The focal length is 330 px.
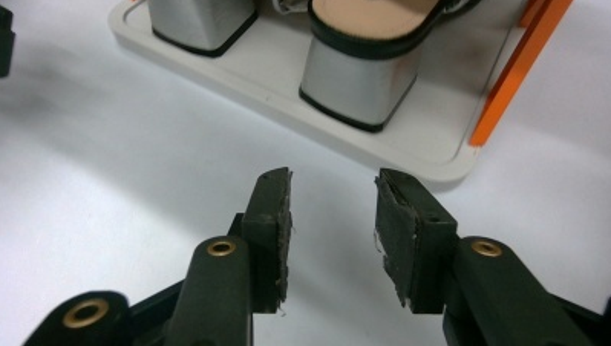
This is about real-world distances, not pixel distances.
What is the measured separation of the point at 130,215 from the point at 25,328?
2.28 inches

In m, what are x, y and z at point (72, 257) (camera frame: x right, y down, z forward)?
(-0.104, 0.038, 0.147)

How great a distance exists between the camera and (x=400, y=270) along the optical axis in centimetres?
8.6

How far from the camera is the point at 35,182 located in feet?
0.55

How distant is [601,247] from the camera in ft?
0.50

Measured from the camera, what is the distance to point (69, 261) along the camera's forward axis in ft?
0.48

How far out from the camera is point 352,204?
162 mm

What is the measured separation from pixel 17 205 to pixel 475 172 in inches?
9.00

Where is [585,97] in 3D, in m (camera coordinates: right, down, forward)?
(0.168, -0.045, 0.198)

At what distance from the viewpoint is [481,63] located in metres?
0.20

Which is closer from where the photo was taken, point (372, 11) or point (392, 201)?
point (392, 201)

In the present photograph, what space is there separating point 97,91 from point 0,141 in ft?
0.18

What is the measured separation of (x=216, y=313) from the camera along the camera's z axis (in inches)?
2.10

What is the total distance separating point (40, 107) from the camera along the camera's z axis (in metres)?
0.19

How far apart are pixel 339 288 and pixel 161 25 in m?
0.18

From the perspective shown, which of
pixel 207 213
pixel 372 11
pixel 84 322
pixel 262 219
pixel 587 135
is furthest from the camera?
pixel 587 135

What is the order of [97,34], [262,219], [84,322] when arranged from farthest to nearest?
[97,34] > [262,219] > [84,322]

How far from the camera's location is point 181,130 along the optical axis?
18.3 cm

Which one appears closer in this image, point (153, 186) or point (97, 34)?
point (153, 186)

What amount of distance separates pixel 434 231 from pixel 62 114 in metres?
0.21

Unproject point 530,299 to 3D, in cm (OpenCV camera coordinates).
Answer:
(3.8, 2.1, 5.6)

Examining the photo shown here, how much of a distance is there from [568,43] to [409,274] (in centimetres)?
23.6
